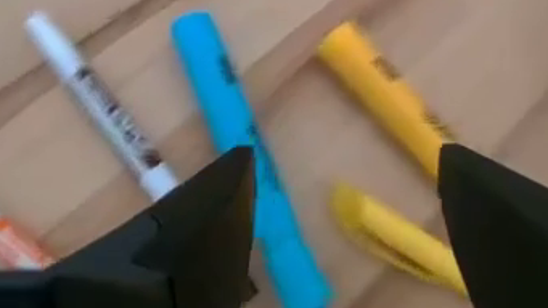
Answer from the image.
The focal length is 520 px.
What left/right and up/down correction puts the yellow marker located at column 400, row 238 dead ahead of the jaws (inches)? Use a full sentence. The in-plane displacement between the gripper axis and the yellow marker located at column 400, row 238 amounts to 1.0 inches right and 2.5 inches down.
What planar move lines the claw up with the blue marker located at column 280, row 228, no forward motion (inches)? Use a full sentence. To center the blue marker located at column 280, row 228 on the tool axis, the gripper moves 0.7 inches left and 2.2 inches down.
